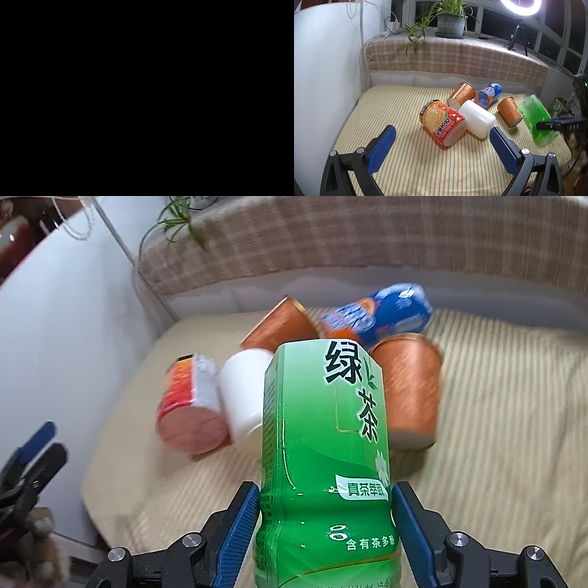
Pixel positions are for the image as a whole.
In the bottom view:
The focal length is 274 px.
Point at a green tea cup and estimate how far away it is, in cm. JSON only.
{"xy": [326, 476], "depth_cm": 9.3}
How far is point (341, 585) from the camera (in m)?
0.08
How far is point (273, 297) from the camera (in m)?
0.44
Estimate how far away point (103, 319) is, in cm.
41.3
